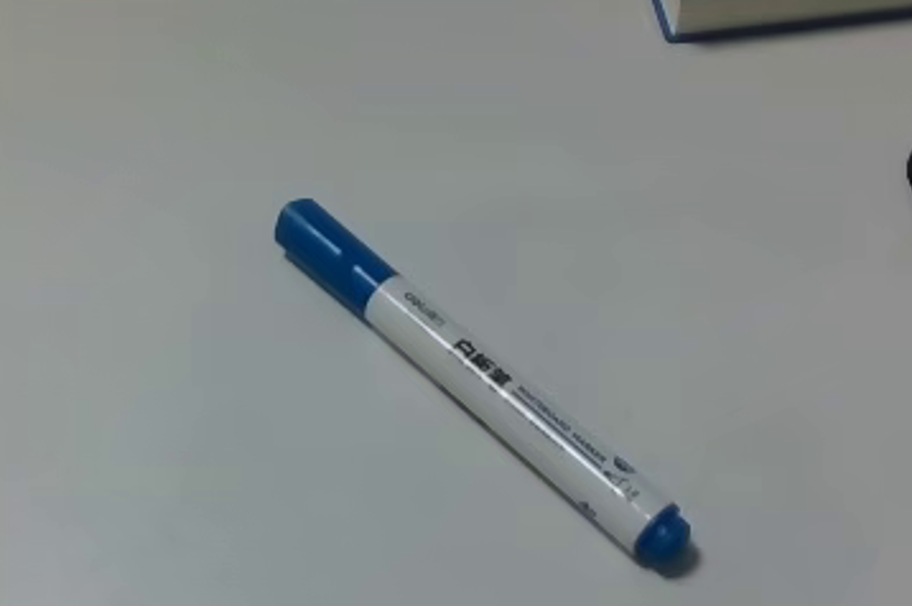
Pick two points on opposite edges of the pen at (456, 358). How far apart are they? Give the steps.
True size ~ 13.9 cm
Opposite edges: (284, 209), (682, 554)
Size in pixels = sqrt((682 - 284)**2 + (554 - 209)**2) = 527 px
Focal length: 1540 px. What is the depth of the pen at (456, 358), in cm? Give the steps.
Distance from the camera = focal length * true size / size in pixels = 1540 * 13.9 / 527 = 40.6 cm
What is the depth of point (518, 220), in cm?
42.9
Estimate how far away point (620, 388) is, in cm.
40.1
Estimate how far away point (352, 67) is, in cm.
45.8
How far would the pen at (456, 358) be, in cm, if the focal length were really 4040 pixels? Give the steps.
Distance from the camera = focal length * true size / size in pixels = 4040 * 13.9 / 527 = 106.6 cm
